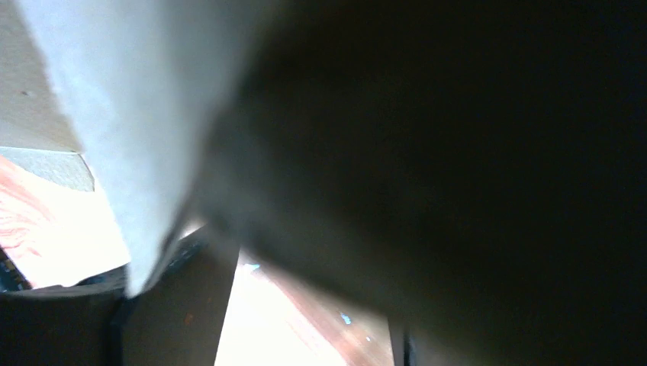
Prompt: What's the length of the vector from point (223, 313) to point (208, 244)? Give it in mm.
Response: Looks like 29 mm.

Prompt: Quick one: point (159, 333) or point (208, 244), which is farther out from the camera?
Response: That would be point (208, 244).

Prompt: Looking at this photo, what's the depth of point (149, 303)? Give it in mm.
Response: That's 68 mm.

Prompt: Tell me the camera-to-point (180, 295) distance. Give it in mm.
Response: 82 mm, roughly.

